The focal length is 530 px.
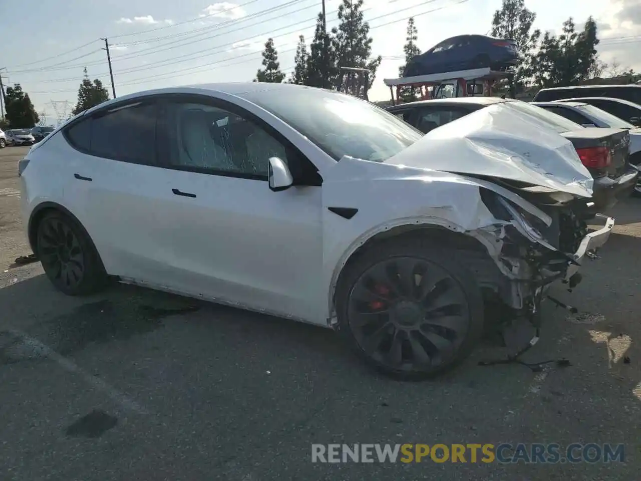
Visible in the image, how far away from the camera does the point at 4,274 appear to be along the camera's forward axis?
18.0 ft

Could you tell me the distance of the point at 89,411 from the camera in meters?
2.88

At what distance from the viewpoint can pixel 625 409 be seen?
8.86ft

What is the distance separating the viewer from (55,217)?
14.5ft

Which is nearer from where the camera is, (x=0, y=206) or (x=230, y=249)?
(x=230, y=249)

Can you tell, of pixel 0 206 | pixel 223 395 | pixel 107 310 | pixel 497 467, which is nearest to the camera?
pixel 497 467

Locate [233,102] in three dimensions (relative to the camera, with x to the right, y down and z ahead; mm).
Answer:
(-588, -928, 3576)

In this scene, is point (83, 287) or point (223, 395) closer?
point (223, 395)

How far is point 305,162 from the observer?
125 inches

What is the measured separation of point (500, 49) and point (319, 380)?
15.1 metres

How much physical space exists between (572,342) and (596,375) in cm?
45

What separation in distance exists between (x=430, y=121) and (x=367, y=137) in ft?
11.9

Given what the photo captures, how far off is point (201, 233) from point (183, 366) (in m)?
0.86

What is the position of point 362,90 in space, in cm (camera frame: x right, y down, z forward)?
(150, -538, 1912)

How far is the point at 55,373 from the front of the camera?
10.9ft

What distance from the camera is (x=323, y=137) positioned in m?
3.36

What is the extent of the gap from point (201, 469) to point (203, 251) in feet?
5.13

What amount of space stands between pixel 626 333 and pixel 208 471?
289cm

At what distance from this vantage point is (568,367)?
3.14m

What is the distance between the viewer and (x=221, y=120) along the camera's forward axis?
364 centimetres

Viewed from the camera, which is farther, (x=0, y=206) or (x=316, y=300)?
(x=0, y=206)

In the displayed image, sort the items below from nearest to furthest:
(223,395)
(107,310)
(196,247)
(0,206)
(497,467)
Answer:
(497,467), (223,395), (196,247), (107,310), (0,206)

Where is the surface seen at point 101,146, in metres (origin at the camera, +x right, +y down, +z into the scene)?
(-1.75, -0.75, 4.24)
